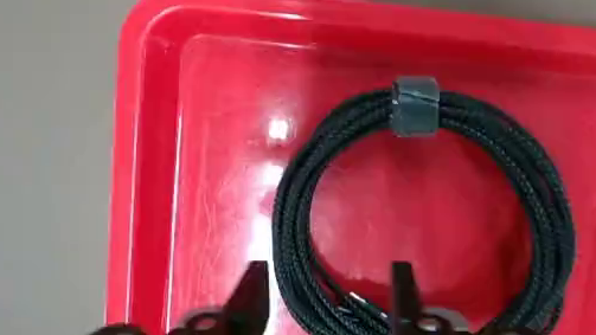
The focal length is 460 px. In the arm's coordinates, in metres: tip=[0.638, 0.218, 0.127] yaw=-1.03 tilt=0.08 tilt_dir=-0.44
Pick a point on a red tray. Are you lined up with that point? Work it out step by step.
Red tray: pixel (231, 71)
Going straight down, the gripper lands at: (332, 200)
Gap right in the image: about -0.059 m
Gap up in the image: about 0.079 m
Image right, in the arm's axes = (cos(yaw), sin(yaw)) = (cos(-1.03), sin(-1.03)) = (0.515, -0.857)
Image up, in the arm's axes = (-sin(yaw), cos(yaw)) = (0.857, 0.515)
Move = gap right * image right + gap up * image up = -0.059 * (0.515, -0.857) + 0.079 * (0.857, 0.515) = (0.037, 0.091) m
Goal = tip + move = (0.638, 0.218) + (0.037, 0.091) = (0.675, 0.309) m
Distance to move = sqrt(0.037^2 + 0.091^2) = 0.098 m
Lined up (within 0.02 m)? 0.098 >= 0.02, so no
